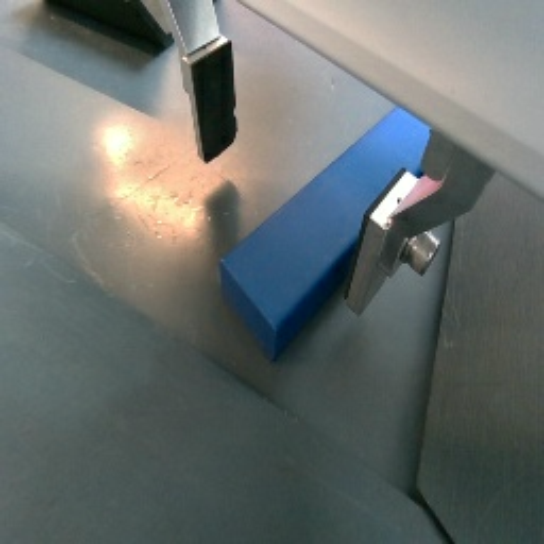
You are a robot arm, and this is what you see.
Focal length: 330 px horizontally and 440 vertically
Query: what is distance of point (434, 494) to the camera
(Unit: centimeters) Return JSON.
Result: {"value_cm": 10.0}
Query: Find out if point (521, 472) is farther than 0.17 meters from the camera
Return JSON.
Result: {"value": false}
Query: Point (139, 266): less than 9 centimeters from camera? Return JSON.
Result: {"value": false}
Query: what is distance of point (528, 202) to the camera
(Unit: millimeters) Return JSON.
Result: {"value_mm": 137}
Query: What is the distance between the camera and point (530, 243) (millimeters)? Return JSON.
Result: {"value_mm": 126}
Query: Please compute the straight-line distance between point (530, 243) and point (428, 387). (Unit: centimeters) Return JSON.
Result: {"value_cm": 5.7}
